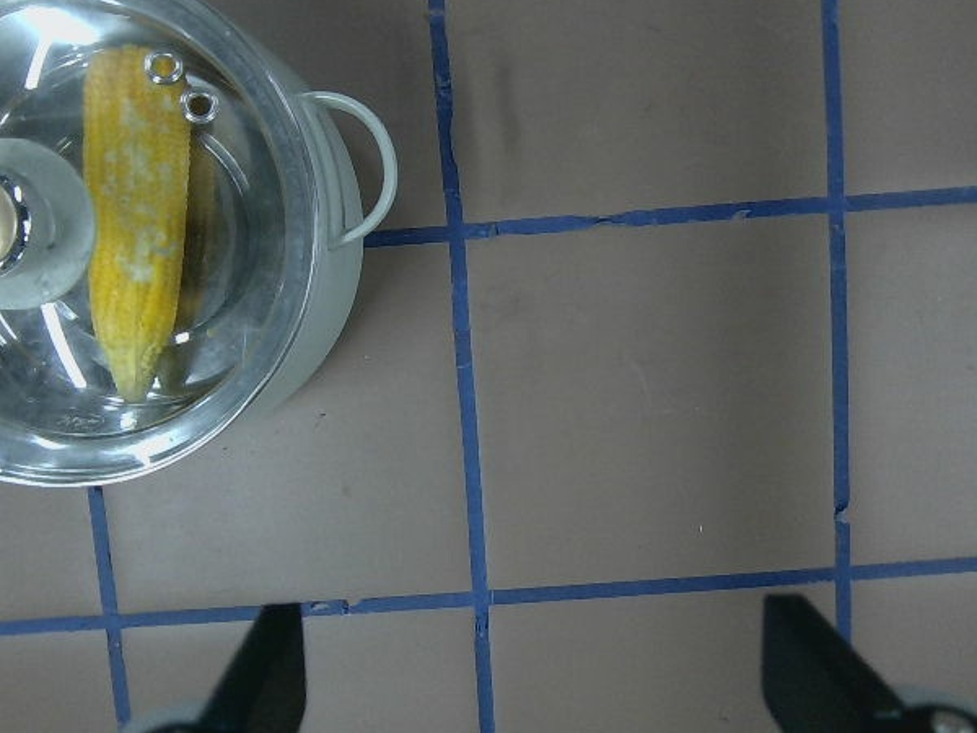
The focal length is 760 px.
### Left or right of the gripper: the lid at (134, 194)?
left

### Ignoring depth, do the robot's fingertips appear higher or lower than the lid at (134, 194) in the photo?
lower

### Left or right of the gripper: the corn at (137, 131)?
left

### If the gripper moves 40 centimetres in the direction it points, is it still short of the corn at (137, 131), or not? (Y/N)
N

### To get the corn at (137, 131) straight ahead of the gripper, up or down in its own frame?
up

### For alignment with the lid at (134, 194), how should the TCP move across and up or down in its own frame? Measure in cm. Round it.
left: 18, up: 11

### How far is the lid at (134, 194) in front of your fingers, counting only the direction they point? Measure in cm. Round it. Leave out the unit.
23

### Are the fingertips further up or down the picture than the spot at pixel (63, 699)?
up

